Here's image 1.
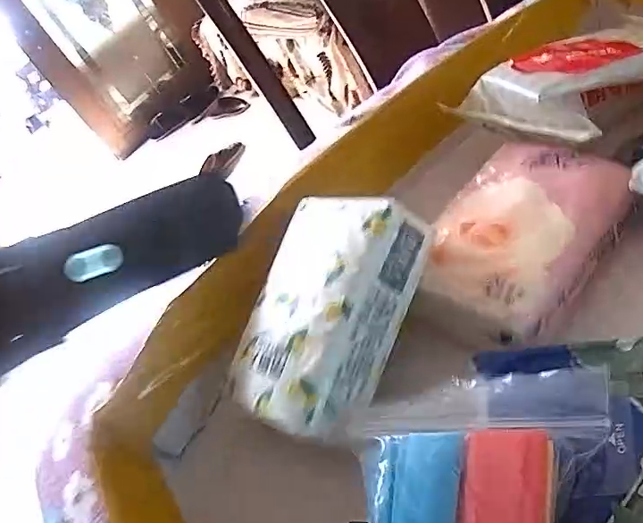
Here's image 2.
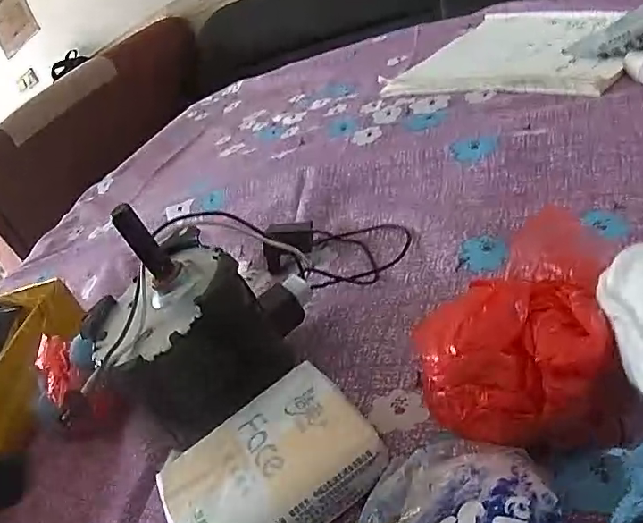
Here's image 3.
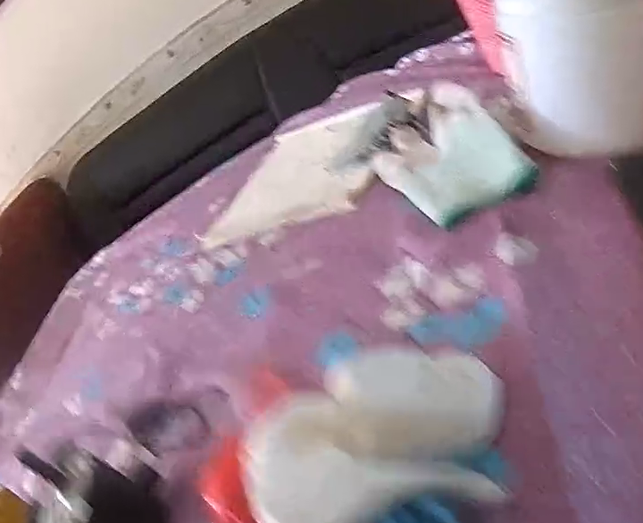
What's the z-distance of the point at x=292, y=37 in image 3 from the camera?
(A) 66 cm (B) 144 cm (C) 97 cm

(B) 144 cm

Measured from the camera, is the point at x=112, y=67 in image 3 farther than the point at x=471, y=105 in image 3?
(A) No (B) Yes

(B) Yes

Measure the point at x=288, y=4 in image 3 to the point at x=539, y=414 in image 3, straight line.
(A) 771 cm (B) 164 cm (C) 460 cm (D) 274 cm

(B) 164 cm

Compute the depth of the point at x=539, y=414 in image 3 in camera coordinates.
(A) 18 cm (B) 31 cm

(A) 18 cm

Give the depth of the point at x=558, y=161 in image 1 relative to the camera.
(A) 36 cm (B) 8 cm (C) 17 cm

(C) 17 cm

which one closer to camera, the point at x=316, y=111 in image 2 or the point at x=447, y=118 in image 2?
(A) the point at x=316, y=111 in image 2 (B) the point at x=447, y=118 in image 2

(B) the point at x=447, y=118 in image 2

